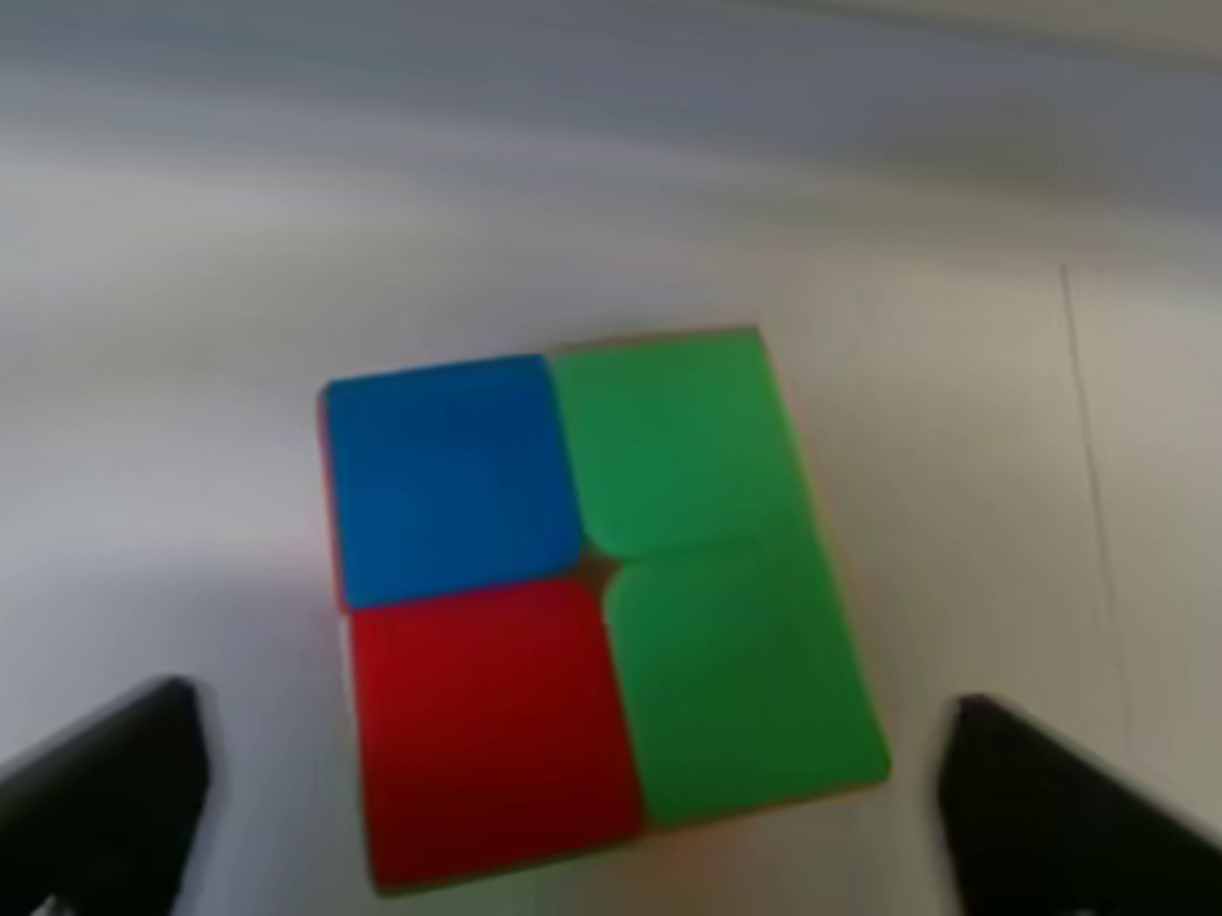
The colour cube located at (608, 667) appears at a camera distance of 94 mm.
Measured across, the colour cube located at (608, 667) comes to 52 mm.
